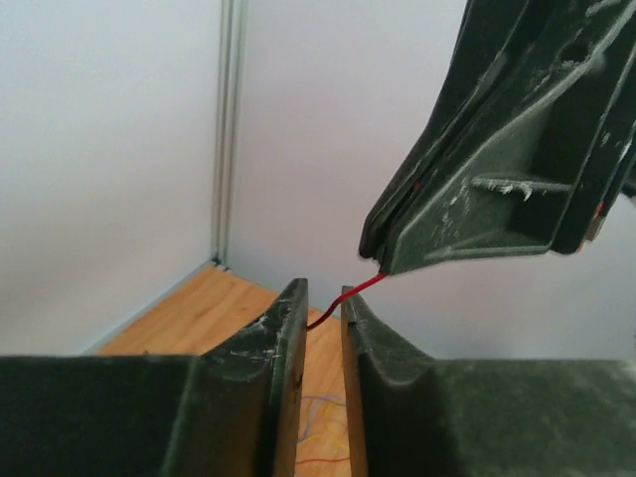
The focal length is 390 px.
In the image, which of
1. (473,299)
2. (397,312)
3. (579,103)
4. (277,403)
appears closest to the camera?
(277,403)

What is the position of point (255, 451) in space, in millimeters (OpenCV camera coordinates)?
(-11, 33, 61)

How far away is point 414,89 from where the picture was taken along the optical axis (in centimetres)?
68.2

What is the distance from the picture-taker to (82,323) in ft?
2.14

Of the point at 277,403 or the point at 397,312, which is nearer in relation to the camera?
the point at 277,403

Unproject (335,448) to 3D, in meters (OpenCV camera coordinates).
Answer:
(0.018, 0.321, 0.599)

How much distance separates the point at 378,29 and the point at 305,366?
616mm

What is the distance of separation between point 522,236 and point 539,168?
2.5cm

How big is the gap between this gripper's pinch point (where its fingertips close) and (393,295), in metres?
0.75

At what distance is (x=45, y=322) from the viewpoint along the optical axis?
22.96 inches

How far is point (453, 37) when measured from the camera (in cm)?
62.6

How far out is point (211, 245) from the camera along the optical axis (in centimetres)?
97.0

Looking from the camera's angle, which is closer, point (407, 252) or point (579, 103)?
point (407, 252)

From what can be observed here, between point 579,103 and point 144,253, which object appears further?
point 144,253

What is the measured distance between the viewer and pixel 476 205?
120mm

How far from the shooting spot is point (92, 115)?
1.798 ft

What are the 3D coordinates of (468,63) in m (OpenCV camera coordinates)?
(0.048, -0.059, 0.127)

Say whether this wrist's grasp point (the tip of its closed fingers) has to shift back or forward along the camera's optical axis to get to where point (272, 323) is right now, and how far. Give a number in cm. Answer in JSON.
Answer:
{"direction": "back", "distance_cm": 4.9}

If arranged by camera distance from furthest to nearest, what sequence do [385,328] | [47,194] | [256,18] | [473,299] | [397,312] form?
1. [397,312]
2. [473,299]
3. [256,18]
4. [47,194]
5. [385,328]

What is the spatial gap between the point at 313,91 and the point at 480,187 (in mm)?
693

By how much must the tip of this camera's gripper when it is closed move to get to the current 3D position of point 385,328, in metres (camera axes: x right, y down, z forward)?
(0.016, 0.003, -0.052)

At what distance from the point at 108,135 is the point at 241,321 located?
421mm

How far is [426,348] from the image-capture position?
89.8 cm

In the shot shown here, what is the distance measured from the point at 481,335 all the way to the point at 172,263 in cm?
68.7

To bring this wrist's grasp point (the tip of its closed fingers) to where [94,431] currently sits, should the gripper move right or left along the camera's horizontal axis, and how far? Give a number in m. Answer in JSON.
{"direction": "left", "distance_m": 0.018}

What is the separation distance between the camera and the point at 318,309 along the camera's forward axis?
35.47 inches

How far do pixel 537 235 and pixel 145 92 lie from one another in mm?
649
